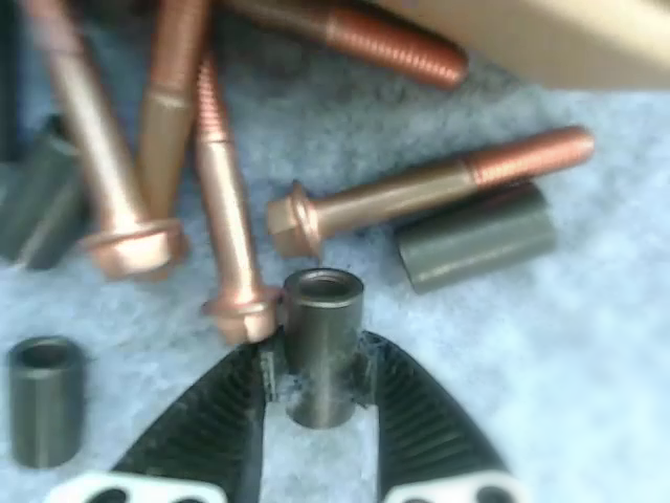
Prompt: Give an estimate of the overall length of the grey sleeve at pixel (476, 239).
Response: 3.7 cm

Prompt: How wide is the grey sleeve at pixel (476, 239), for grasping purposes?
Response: 1.9 cm

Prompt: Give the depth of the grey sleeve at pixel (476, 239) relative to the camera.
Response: 11.5 cm

